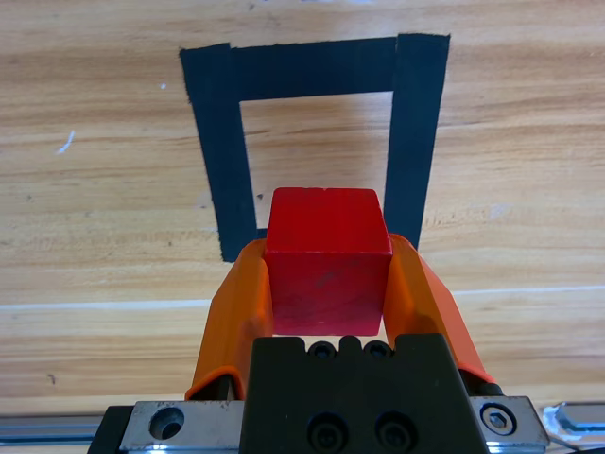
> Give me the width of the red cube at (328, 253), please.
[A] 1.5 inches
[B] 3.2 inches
A
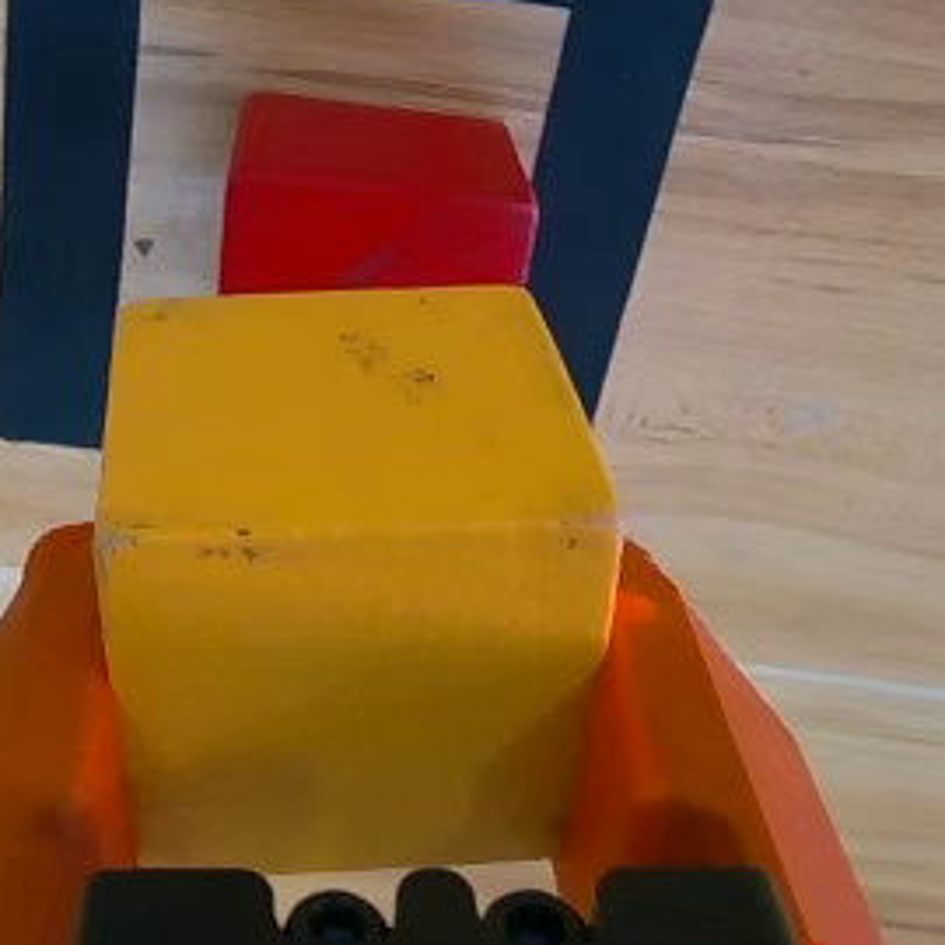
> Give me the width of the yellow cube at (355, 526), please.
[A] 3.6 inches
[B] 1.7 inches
B
